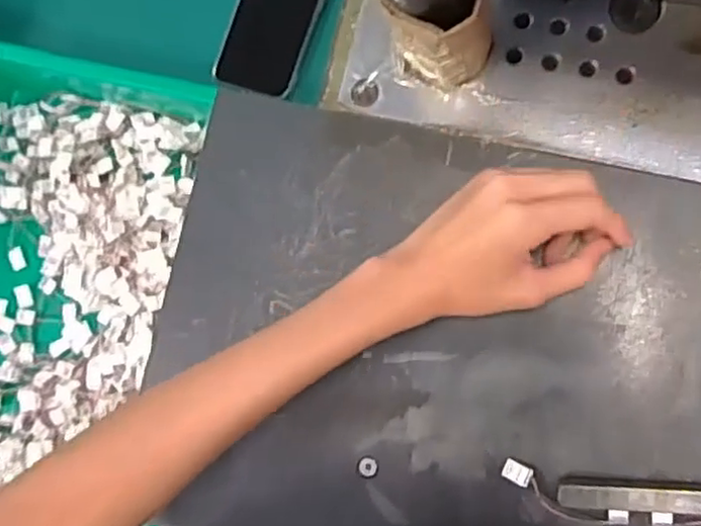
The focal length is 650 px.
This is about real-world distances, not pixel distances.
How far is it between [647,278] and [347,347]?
193mm

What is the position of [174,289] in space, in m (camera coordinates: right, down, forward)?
(-0.118, 0.018, 0.485)

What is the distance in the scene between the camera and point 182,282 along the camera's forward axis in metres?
0.483

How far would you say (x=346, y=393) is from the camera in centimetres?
43.7

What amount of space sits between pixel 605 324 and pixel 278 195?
0.777 ft

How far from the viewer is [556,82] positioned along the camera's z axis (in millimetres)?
415

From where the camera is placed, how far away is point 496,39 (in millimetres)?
428

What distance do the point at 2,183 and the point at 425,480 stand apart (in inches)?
18.16

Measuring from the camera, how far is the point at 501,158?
1.375 feet

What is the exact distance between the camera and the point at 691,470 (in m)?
0.372

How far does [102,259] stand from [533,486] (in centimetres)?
39.9

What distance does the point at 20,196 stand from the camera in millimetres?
624

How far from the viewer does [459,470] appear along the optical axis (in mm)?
415

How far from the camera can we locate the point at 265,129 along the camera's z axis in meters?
0.464

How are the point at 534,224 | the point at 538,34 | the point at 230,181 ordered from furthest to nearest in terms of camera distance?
the point at 230,181 → the point at 538,34 → the point at 534,224

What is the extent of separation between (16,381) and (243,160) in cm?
30.1

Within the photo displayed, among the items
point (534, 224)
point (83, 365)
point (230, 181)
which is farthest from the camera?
point (83, 365)

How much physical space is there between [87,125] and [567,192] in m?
0.442

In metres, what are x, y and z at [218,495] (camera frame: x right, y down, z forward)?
(-0.082, 0.152, 0.452)

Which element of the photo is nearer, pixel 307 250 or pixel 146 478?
pixel 146 478

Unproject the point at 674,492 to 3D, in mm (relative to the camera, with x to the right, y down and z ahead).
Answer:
(192, 137, 361)

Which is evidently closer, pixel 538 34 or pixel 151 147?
pixel 538 34
